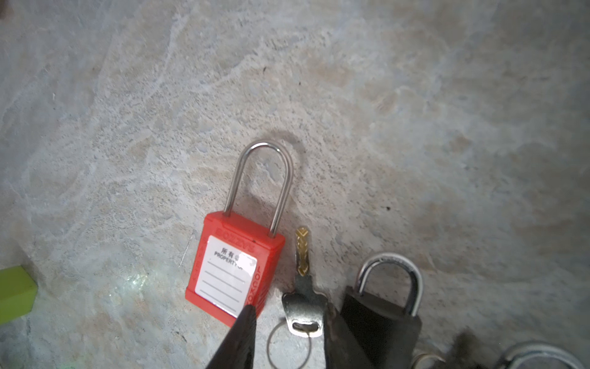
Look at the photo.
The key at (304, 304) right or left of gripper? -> Right.
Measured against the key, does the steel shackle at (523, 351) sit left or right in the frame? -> Right.
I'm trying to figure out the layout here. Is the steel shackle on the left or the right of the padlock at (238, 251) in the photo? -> Right.
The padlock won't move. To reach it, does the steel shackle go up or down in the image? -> Up.
